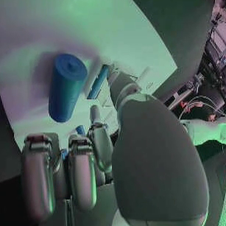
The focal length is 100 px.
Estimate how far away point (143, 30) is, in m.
0.111
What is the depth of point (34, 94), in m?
0.089
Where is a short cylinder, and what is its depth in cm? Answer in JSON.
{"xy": [65, 85], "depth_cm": 7.8}
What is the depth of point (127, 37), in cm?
10.9
